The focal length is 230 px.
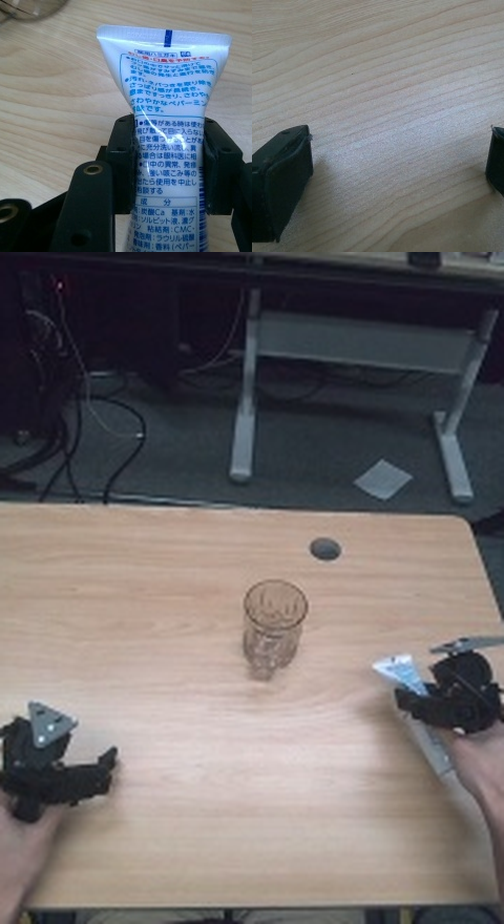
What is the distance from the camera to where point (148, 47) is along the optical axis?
0.10 meters

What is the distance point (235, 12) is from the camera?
0.559ft

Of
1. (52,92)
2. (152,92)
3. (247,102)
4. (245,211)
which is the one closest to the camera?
(245,211)

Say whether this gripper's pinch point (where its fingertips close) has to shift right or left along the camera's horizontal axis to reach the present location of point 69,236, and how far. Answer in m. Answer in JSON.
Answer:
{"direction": "left", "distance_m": 0.030}

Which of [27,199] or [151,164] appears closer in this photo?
[151,164]

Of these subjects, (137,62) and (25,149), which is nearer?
(137,62)

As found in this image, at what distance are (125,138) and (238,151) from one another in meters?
0.04

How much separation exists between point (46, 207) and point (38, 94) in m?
0.12

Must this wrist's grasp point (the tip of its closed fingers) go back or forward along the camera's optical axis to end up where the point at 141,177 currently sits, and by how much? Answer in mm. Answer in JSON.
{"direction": "back", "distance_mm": 27}

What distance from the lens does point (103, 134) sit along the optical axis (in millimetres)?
157

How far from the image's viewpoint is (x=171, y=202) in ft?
0.26

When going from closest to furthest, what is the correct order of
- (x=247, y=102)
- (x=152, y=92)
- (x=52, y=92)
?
(x=152, y=92) < (x=247, y=102) < (x=52, y=92)

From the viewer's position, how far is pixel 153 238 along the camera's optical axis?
0.08 meters

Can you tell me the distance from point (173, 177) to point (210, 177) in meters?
0.01

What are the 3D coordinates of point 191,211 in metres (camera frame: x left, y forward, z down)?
(-0.024, 0.080, 0.031)

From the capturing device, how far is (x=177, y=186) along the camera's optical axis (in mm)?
81

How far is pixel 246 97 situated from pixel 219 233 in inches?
3.49

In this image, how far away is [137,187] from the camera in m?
0.08

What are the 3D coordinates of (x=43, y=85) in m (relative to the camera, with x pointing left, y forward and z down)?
(0.062, 0.179, -0.031)

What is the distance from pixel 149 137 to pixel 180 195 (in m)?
0.02

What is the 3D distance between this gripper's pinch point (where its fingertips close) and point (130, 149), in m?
0.04

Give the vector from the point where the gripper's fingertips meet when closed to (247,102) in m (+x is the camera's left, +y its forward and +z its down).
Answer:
(-0.063, 0.035, -0.022)

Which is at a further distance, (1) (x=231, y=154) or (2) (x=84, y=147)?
(2) (x=84, y=147)

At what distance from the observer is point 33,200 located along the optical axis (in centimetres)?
15.1

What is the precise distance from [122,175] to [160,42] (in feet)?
0.19

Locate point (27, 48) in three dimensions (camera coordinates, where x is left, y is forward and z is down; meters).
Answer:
(0.079, 0.193, -0.063)

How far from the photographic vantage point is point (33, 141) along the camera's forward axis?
165 millimetres
